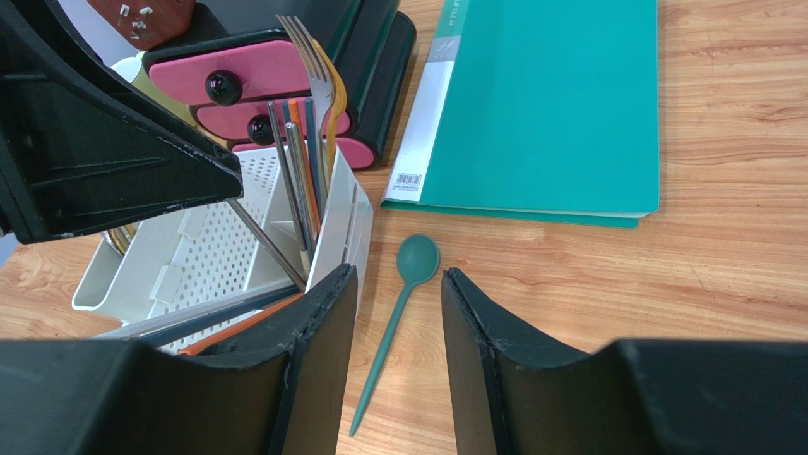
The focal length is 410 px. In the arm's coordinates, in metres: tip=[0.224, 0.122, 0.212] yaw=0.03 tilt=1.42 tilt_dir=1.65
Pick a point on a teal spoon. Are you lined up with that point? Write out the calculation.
Teal spoon: pixel (415, 263)
Where the gripper would land if lowered straight down: (484, 375)
Error right in the image ≈ -0.049 m
Error up in the image ≈ 0.099 m
Image right, in the arm's axes = (cos(yaw), sin(yaw)) = (cos(0.03), sin(0.03)) = (1.000, 0.030)
Image up, in the arm's axes = (-sin(yaw), cos(yaw)) = (-0.030, 1.000)
Move = error right · image right + error up · image up = -0.049 · (1.000, 0.030) + 0.099 · (-0.030, 1.000) = (-0.052, 0.098) m
Target = tip + move = (0.224, 0.122) + (-0.052, 0.098) = (0.172, 0.220) m
Length of the move = √((-0.052)² + 0.098²) = 0.111 m
Lined up (within 0.02 m)? 0.111 ≥ 0.02, so no
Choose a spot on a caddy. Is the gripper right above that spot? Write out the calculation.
Caddy: pixel (218, 248)
Where the gripper would land if lowered straight down: (484, 375)
Error right in the image ≈ -0.231 m
Error up in the image ≈ 0.119 m
Image right, in the arm's axes = (cos(yaw), sin(yaw)) = (cos(0.03), sin(0.03)) = (1.000, 0.030)
Image up, in the arm's axes = (-sin(yaw), cos(yaw)) = (-0.030, 1.000)
Move = error right · image right + error up · image up = -0.231 · (1.000, 0.030) + 0.119 · (-0.030, 1.000) = (-0.235, 0.112) m
Target = tip + move = (0.224, 0.122) + (-0.235, 0.112) = (-0.011, 0.234) m
Length of the move = √((-0.235)² + 0.112²) = 0.260 m
Lined up (within 0.02 m)? 0.260 ≥ 0.02, so no
